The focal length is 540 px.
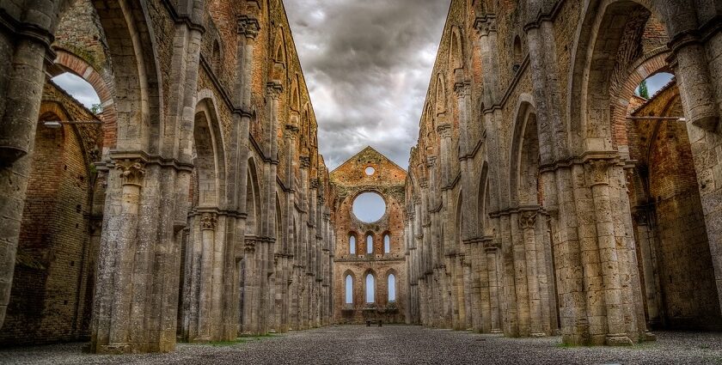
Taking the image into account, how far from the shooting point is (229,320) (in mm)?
16219

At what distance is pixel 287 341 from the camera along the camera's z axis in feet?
53.9

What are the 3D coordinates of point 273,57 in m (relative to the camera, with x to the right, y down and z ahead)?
(-4.03, -5.76, 24.92)

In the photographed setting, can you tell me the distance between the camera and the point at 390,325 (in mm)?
40469

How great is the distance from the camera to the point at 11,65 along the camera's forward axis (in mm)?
5875

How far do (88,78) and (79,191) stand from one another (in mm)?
6069

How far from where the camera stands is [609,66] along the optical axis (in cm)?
1112

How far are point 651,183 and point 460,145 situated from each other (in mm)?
7854

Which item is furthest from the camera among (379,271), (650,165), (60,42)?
(379,271)

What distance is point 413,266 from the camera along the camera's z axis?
44469mm

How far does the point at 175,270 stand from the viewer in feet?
36.6

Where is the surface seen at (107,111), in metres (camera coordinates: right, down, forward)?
(-6.11, -1.72, 13.02)

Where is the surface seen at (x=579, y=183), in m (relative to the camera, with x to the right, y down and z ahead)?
(4.52, 0.02, 11.13)

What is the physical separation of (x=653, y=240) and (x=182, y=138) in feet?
61.9

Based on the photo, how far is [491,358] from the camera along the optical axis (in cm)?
888

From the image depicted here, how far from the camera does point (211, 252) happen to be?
1581 centimetres

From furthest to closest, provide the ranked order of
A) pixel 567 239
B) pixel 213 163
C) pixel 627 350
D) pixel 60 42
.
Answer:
pixel 213 163 → pixel 60 42 → pixel 567 239 → pixel 627 350

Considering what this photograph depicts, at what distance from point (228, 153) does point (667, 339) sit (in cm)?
1311

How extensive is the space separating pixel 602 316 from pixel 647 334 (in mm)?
2181

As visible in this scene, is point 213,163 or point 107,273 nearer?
point 107,273

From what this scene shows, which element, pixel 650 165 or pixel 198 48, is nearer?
pixel 198 48

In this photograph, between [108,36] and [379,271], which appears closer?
[108,36]

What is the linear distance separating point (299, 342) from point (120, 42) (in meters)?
9.68
